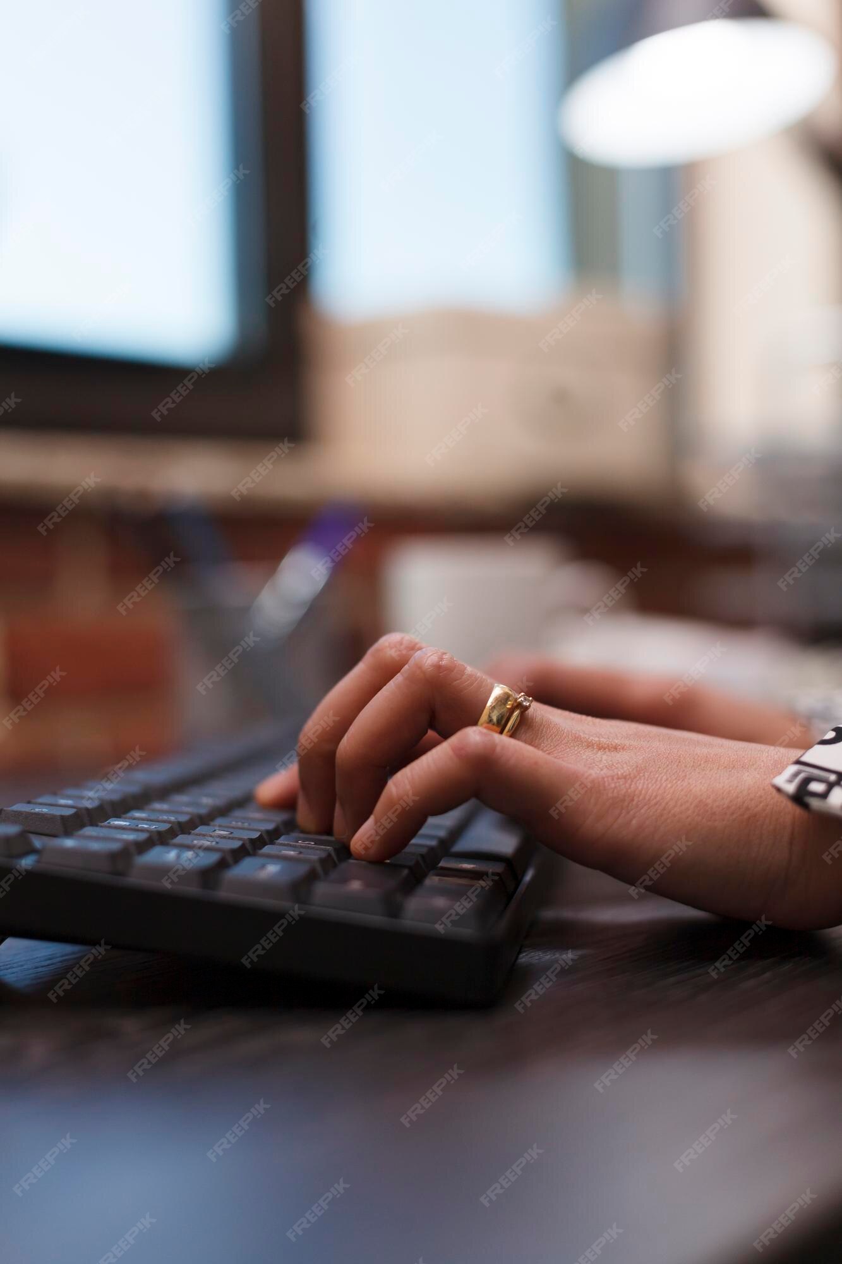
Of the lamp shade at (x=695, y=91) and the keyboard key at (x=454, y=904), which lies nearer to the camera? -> It's the keyboard key.
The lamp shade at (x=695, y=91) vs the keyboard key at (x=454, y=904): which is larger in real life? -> The lamp shade, by longest dimension.
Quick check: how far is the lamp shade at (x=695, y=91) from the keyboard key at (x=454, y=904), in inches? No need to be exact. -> Best guess: 21 in.
